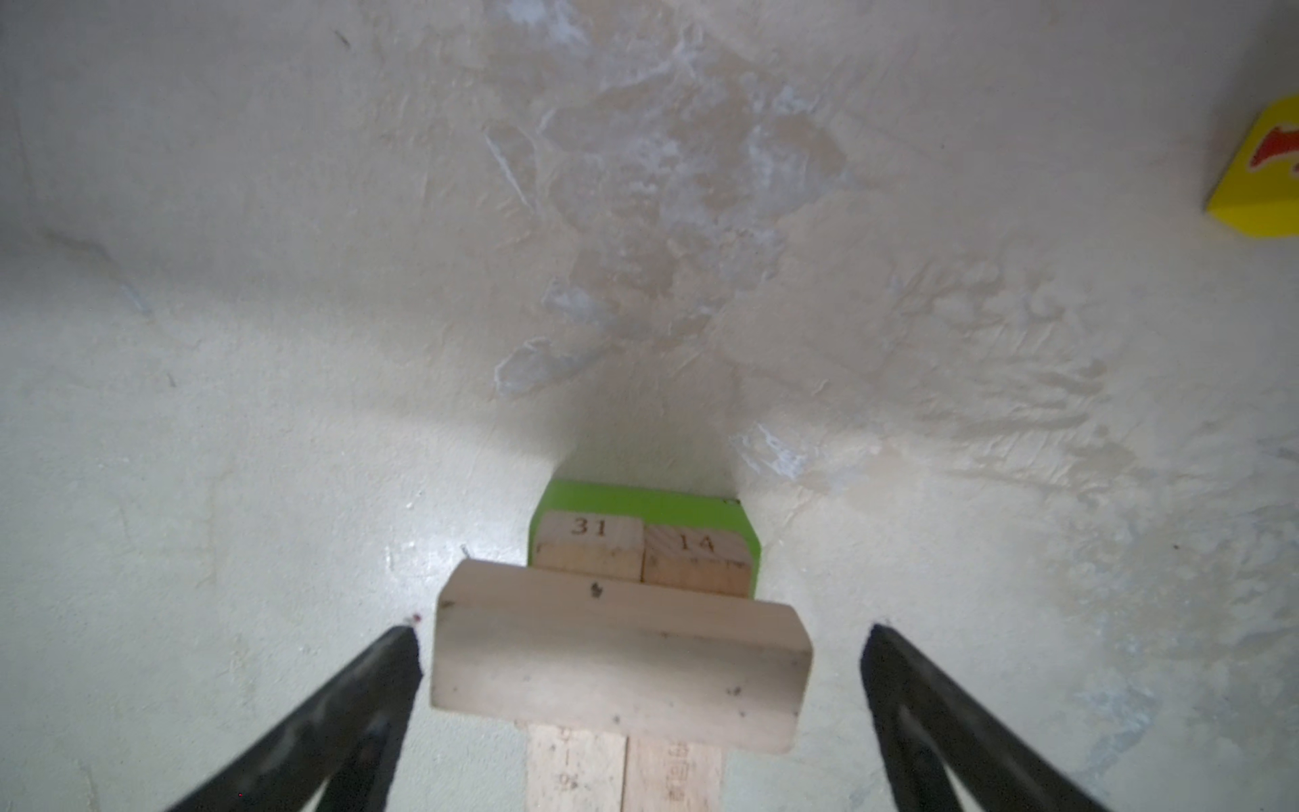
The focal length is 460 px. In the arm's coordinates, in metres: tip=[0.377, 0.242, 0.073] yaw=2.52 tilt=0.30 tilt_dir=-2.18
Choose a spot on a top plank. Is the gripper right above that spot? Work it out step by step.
Top plank: at (618, 657)
Spot straight below the gripper: (637, 661)
Error right in the image ≈ -0.004 m
Error up in the image ≈ 0.003 m
Image right, in the arm's axes = (cos(yaw), sin(yaw)) = (cos(2.52), sin(2.52)) = (-0.813, 0.582)
Image up, in the arm's axes = (-sin(yaw), cos(yaw)) = (-0.582, -0.813)
Move = error right × image right + error up × image up = -0.004 × (-0.813, 0.582) + 0.003 × (-0.582, -0.813) = (0.002, -0.005) m
New position = tip + move = (0.377, 0.242) + (0.002, -0.005) = (0.379, 0.237) m
Length of the move = √(0.002² + (-0.005)²) = 0.005 m
Lined up (within 0.02 m)? 0.005 < 0.02, so yes
